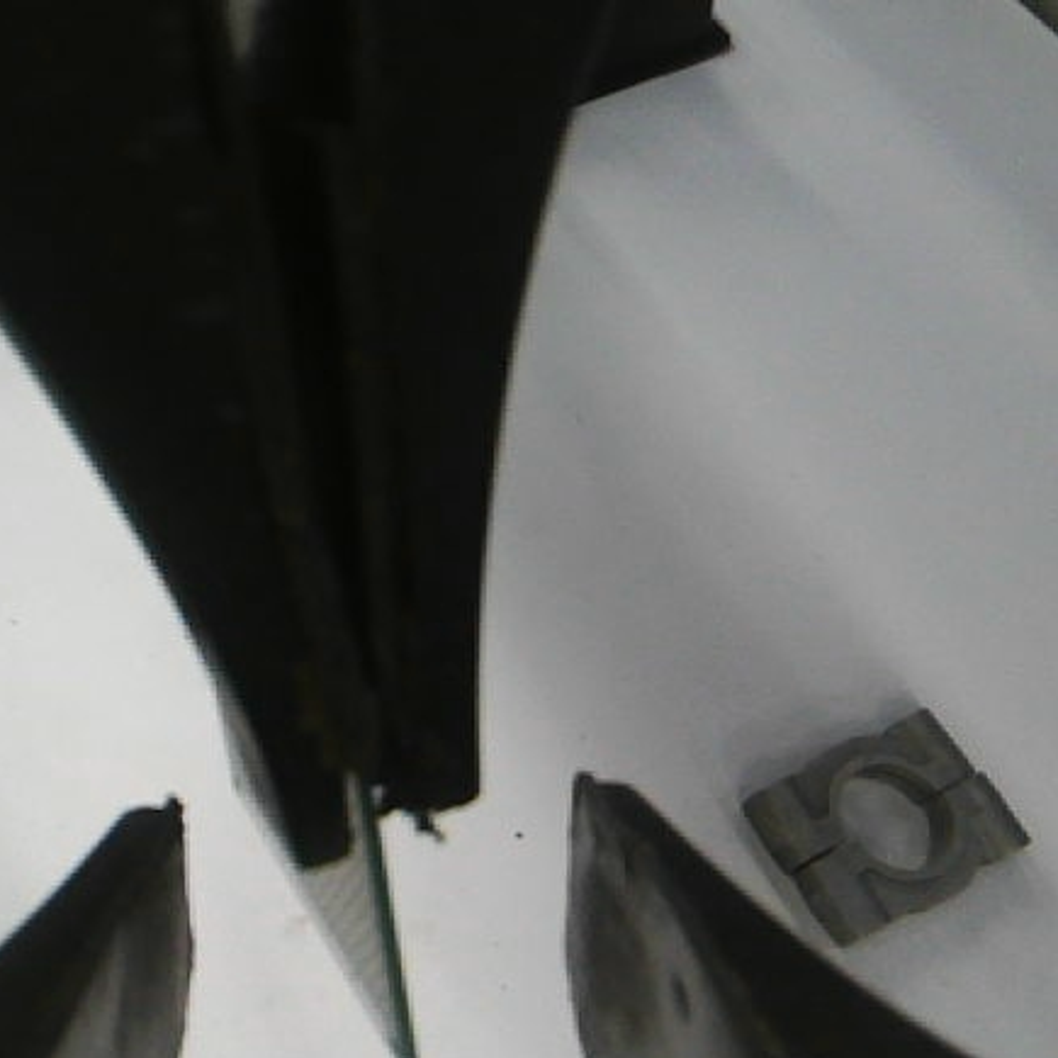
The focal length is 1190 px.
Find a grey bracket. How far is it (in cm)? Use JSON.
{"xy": [857, 893], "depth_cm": 27.1}
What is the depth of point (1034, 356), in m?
0.36
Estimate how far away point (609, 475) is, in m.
0.33
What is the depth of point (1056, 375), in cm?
35.6
